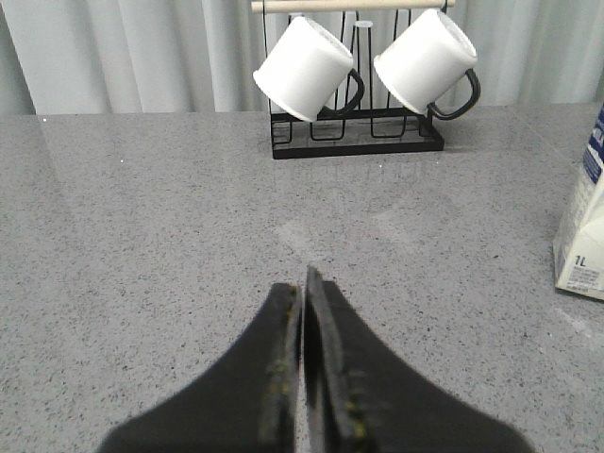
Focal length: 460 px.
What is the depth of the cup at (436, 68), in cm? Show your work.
Physical span ≈ 10.4 cm
Endpoints: (401, 102), (468, 40)
Span in the image = √((468 - 401)² + (102 - 40)²) = 91 px
Depth = focal length × physical span / span in the image = 460 × 10.4 / 91 = 52.6 cm
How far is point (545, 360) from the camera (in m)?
0.323
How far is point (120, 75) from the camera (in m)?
0.738
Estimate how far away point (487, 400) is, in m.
0.297
